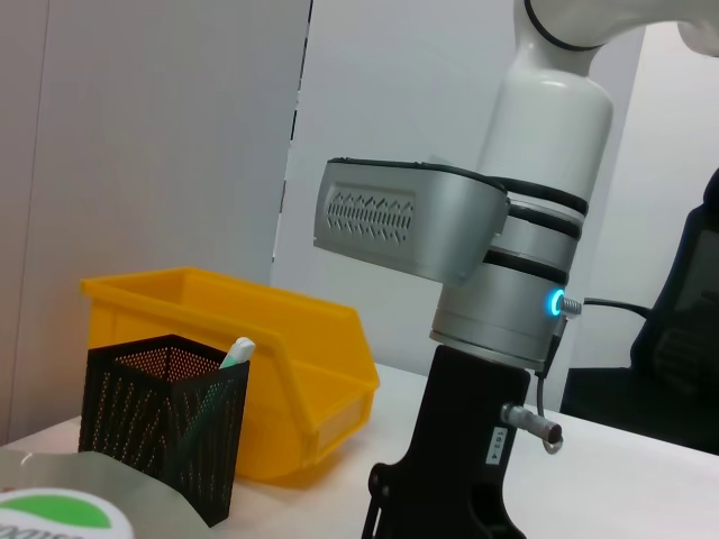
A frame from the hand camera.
How far does the camera sit from the holder seen at [163, 422], in centimetres?
Close to 39.0 cm.
Give the depth of the point at [151, 184] relative to the camera. (in centimetres)
Close to 65.7 cm.
Which lies at a shorter distance from the camera: the point at [675, 120] or the point at [360, 99]?
The point at [360, 99] is in front.
How far is the point at [707, 85] from me, looking through this camera, in centimetres?
Close to 231.2 cm.
